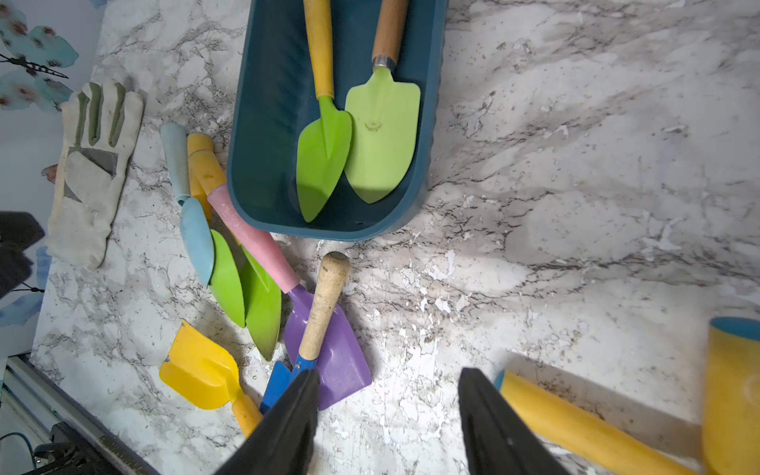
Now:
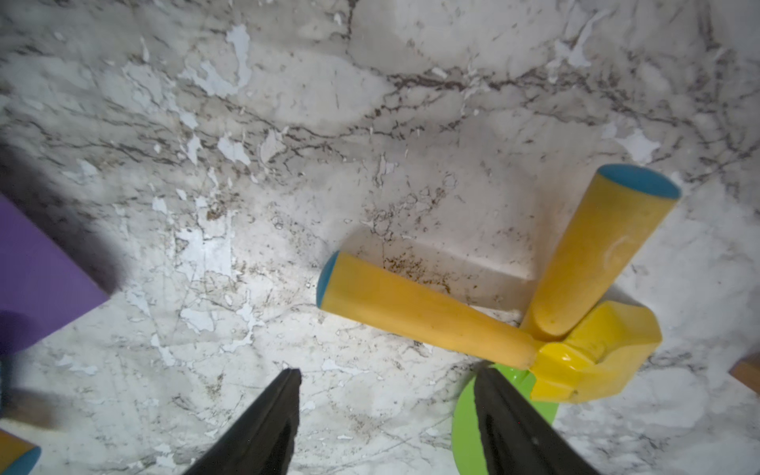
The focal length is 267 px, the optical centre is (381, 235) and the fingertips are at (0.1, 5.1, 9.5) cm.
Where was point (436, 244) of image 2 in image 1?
[582, 374]
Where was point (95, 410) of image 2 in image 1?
[338, 469]
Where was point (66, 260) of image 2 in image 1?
[362, 357]
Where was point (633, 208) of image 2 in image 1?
[750, 352]
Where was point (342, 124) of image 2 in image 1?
[502, 291]
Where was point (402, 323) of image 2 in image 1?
[560, 431]
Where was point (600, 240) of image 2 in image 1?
[733, 378]
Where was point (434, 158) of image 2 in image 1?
[567, 310]
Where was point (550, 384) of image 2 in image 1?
out of view
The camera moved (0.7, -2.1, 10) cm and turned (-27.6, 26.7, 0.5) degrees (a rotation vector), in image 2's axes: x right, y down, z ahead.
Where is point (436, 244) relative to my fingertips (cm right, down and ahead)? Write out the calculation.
In image 1: (582, 374)
Lens distortion: small, but non-square pixels can throw off triangulation
Depth by eye: about 13.1 cm
Right of the camera = (x - centre x) * depth / focal length = (436 - 381) * 13.1 / 267 = 2.7 cm
Down from the camera = (y - centre y) * depth / focal length = (244 - 235) * 13.1 / 267 = 0.4 cm
Offset = (right, down, depth) - fingertips = (2.7, 0.4, 13.1) - (0.1, 5.1, 9.5) = (2.6, -4.7, 3.6) cm
Would the fingertips close on that exact spot? no
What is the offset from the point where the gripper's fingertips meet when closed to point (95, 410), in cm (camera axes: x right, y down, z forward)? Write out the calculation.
In image 1: (338, 469)
Lens distortion: small
Corrected for the turn = (338, 469) rotated by (27.6, -26.7, -0.5) degrees = (220, 320)
Disparity in x = 220 - 95 = 125 px
Pixels from centre = 220 - 381 = -161 px
Depth = (focal length * move right - pixels from centre * move ahead) / disparity = (267 * 0.7 - (-161) * 10) / 125 = (186.9 - (-1610)) / 125 = 1796.9 / 125 = 14.4 cm
Right of the camera: about -15.5 cm
Down from the camera: about 8.8 cm
Offset = (right, down, depth) - fingertips = (-15.5, 8.8, 14.4) - (0.1, 5.1, 9.5) = (-15.6, 3.7, 4.9) cm
Would the fingertips close on that exact spot? no
